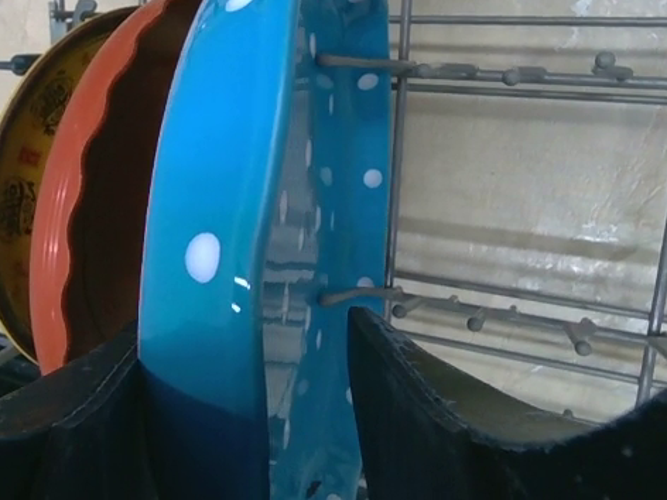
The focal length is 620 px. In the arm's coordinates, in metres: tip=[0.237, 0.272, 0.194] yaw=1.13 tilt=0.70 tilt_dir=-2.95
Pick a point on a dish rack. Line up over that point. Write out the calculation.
Dish rack: at (611, 86)
Spot straight below the gripper: (377, 218)
Offset right in the image: about 0.079 m
Offset up in the image: about 0.048 m
Image right, in the arm's axes = (cos(yaw), sin(yaw)) = (cos(1.13), sin(1.13)) = (0.427, 0.904)
Image up, in the arm's axes = (-sin(yaw), cos(yaw)) = (-0.904, 0.427)
Move = offset right * image right + offset up * image up = 0.079 * (0.427, 0.904) + 0.048 * (-0.904, 0.427) = (-0.010, 0.092) m
Target = tip + move = (0.237, 0.272) + (-0.010, 0.092) = (0.227, 0.364) m
Distance to move = sqrt((-0.010)^2 + 0.092^2) = 0.093 m
Lined up before the move (within 0.02 m)? 0.093 >= 0.02, so no
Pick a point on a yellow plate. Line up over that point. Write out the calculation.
Yellow plate: at (20, 146)
Spot straight below the gripper: (377, 218)
Offset right in the image: about -0.099 m
Offset up in the image: about 0.033 m
Image right, in the arm's axes = (cos(yaw), sin(yaw)) = (cos(1.13), sin(1.13)) = (0.427, 0.904)
Image up, in the arm's axes = (-sin(yaw), cos(yaw)) = (-0.904, 0.427)
Move = offset right * image right + offset up * image up = -0.099 * (0.427, 0.904) + 0.033 * (-0.904, 0.427) = (-0.072, -0.075) m
Target = tip + move = (0.237, 0.272) + (-0.072, -0.075) = (0.165, 0.197) m
Distance to move = sqrt((-0.072)^2 + (-0.075)^2) = 0.104 m
Lined up before the move (within 0.02 m)? 0.104 >= 0.02, so no
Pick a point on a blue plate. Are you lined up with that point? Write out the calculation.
Blue plate: at (270, 195)
Spot straight below the gripper: (377, 218)
Offset right in the image: about 0.020 m (as if seen from straight overhead; perspective puts the point's pixel left of the landing spot)
Offset up in the image: about 0.040 m
Image right, in the arm's axes = (cos(yaw), sin(yaw)) = (cos(1.13), sin(1.13)) = (0.427, 0.904)
Image up, in the arm's axes = (-sin(yaw), cos(yaw)) = (-0.904, 0.427)
Move = offset right * image right + offset up * image up = 0.020 * (0.427, 0.904) + 0.040 * (-0.904, 0.427) = (-0.028, 0.035) m
Target = tip + move = (0.237, 0.272) + (-0.028, 0.035) = (0.209, 0.307) m
Distance to move = sqrt((-0.028)^2 + 0.035^2) = 0.045 m
Lined up (within 0.02 m)? 0.045 >= 0.02, so no
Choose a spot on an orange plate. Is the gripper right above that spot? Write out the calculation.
Orange plate: at (91, 213)
Spot straight below the gripper: (377, 218)
Offset right in the image: about -0.043 m
Offset up in the image: about 0.023 m
Image right, in the arm's axes = (cos(yaw), sin(yaw)) = (cos(1.13), sin(1.13)) = (0.427, 0.904)
Image up, in the arm's axes = (-sin(yaw), cos(yaw)) = (-0.904, 0.427)
Move = offset right * image right + offset up * image up = -0.043 * (0.427, 0.904) + 0.023 * (-0.904, 0.427) = (-0.039, -0.029) m
Target = tip + move = (0.237, 0.272) + (-0.039, -0.029) = (0.198, 0.243) m
Distance to move = sqrt((-0.039)^2 + (-0.029)^2) = 0.049 m
Lined up (within 0.02 m)? 0.049 >= 0.02, so no
